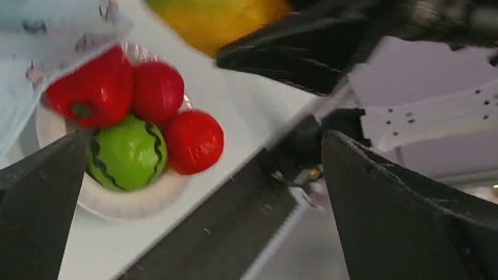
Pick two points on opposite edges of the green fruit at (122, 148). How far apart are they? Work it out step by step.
Physical span ≈ 6.9 cm
Edge pixels: (113, 127), (140, 187)
Span in the image = sqrt((140 - 113)^2 + (187 - 127)^2) = 66 px
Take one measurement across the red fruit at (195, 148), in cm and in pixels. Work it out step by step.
Physical span ≈ 7.1 cm
Edge pixels: (189, 111), (200, 172)
Span in the image = sqrt((200 - 189)^2 + (172 - 111)^2) = 62 px
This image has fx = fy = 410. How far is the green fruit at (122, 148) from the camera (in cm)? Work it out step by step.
Depth = focal length * physical span / span in the image = 410 * 6.9 / 66 = 42.9 cm
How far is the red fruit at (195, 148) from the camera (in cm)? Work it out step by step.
Depth = focal length * physical span / span in the image = 410 * 7.1 / 62 = 47.0 cm
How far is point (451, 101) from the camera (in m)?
0.53
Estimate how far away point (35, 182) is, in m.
0.10
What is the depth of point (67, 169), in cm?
12.9
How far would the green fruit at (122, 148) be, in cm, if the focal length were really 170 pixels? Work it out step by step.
Depth = focal length * physical span / span in the image = 170 * 6.9 / 66 = 17.8 cm
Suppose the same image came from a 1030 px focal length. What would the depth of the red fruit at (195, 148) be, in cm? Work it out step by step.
Depth = focal length * physical span / span in the image = 1030 * 7.1 / 62 = 118.0 cm
